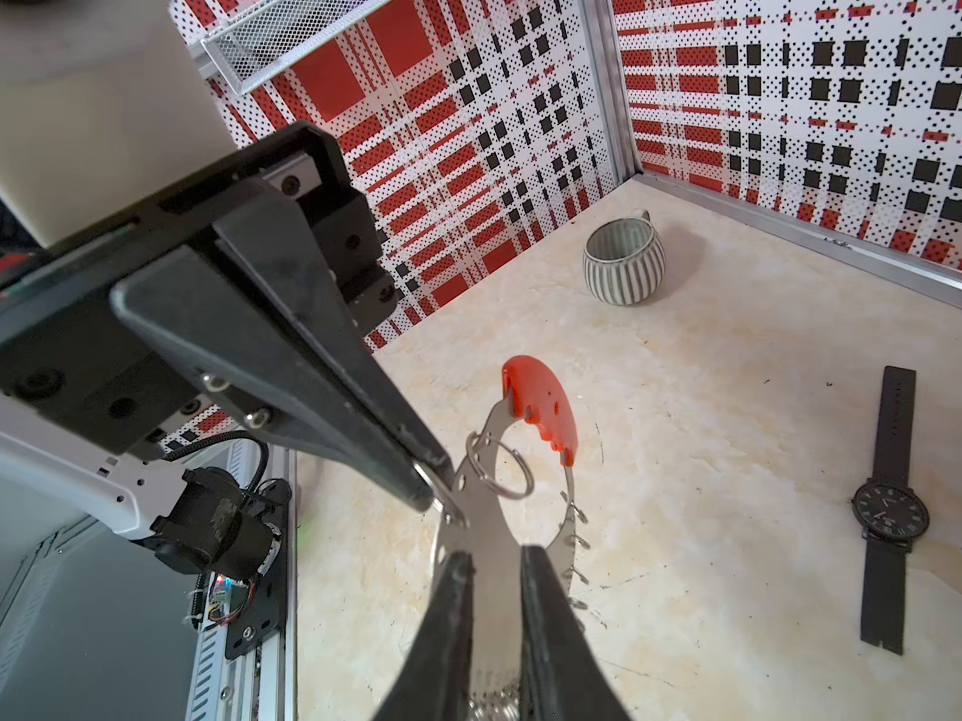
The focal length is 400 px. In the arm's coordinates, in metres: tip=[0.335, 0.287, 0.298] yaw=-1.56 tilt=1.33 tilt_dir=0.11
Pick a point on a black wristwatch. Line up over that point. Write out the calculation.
Black wristwatch: pixel (889, 518)
Going straight down, the gripper lands: below the image
Offset right in the image ~ 0.206 m
Offset up in the image ~ 0.112 m
Image right, in the arm's axes = (cos(yaw), sin(yaw)) = (cos(-1.56), sin(-1.56)) = (0.011, -1.000)
Image up, in the arm's axes = (-sin(yaw), cos(yaw)) = (1.000, 0.011)
Move = offset right * image right + offset up * image up = 0.206 * (0.011, -1.000) + 0.112 * (1.000, 0.011) = (0.114, -0.205) m
New position = tip + move = (0.335, 0.287) + (0.114, -0.205) = (0.449, 0.082) m
Distance to move = sqrt(0.114**2 + (-0.205)**2) = 0.235 m
Lined up before the move (within 0.02 m)? 0.235 >= 0.02, so no
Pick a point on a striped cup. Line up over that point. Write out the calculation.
Striped cup: pixel (625, 262)
Going straight down, the gripper lands: below the image
Offset right in the image ~ 0.094 m
Offset up in the image ~ 0.392 m
Image right, in the arm's axes = (cos(yaw), sin(yaw)) = (cos(-1.56), sin(-1.56)) = (0.011, -1.000)
Image up, in the arm's axes = (-sin(yaw), cos(yaw)) = (1.000, 0.011)
Move = offset right * image right + offset up * image up = 0.094 * (0.011, -1.000) + 0.392 * (1.000, 0.011) = (0.393, -0.090) m
New position = tip + move = (0.335, 0.287) + (0.393, -0.090) = (0.728, 0.197) m
Distance to move = sqrt(0.393**2 + (-0.090)**2) = 0.403 m
Lined up before the move (within 0.02 m)? 0.403 >= 0.02, so no
